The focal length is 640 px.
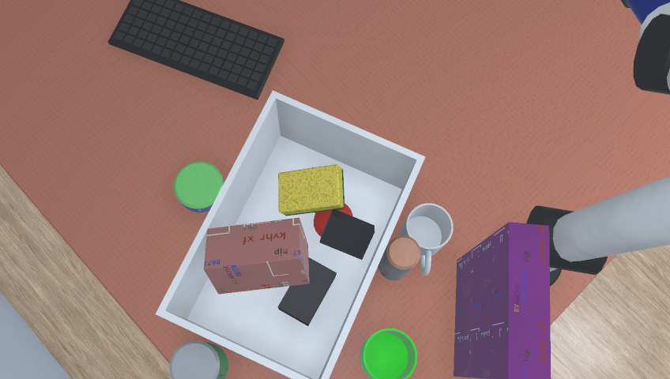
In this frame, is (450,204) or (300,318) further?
(450,204)

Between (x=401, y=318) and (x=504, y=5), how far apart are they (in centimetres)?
64.4

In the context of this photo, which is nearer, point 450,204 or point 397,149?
point 397,149

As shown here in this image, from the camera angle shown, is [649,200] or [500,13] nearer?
[649,200]

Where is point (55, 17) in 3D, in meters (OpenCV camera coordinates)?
(-0.529, -0.326, 1.207)

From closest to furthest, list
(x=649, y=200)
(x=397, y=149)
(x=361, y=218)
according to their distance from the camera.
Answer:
(x=649, y=200) → (x=397, y=149) → (x=361, y=218)

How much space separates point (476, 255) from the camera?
975mm

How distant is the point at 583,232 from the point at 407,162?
0.306 meters

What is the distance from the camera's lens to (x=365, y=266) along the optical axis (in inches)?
43.24

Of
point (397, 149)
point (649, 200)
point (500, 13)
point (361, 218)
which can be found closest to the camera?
point (649, 200)

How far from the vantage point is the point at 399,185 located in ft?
3.700

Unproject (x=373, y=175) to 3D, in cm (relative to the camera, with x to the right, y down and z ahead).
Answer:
(6.8, -2.5, 113.8)

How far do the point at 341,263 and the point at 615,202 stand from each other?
1.650ft

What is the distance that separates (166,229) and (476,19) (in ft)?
2.323

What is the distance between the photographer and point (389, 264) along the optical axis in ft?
3.248

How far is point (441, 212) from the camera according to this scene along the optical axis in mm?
1062

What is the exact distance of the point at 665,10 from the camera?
75.8cm

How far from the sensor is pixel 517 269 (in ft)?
2.631

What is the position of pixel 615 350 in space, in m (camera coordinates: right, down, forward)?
(0.776, 0.447, 1.765)

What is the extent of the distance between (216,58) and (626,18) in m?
0.799

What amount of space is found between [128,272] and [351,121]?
1.555 ft

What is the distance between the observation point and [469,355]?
96.0 centimetres

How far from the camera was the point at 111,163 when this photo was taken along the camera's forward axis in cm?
113.5
